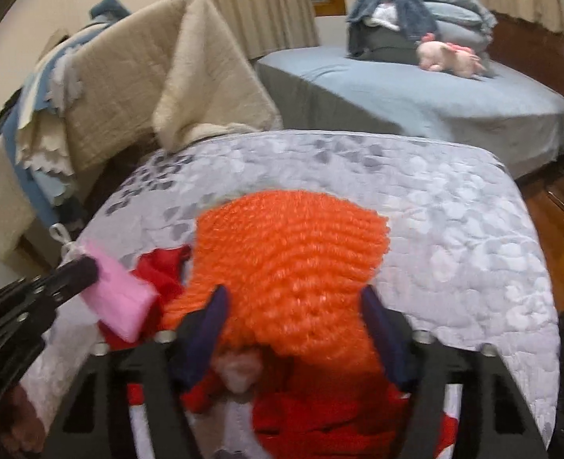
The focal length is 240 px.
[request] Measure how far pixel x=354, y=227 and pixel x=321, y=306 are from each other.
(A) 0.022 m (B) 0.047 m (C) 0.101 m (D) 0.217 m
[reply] B
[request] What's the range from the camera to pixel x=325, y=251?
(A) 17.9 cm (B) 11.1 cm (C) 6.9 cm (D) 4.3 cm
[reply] B
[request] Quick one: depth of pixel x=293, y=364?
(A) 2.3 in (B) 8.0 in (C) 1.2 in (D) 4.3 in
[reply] D
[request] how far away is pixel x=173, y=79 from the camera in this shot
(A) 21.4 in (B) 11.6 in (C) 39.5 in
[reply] B
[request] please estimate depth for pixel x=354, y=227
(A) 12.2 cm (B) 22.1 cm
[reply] A
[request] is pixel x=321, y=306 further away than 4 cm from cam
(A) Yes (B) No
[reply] A
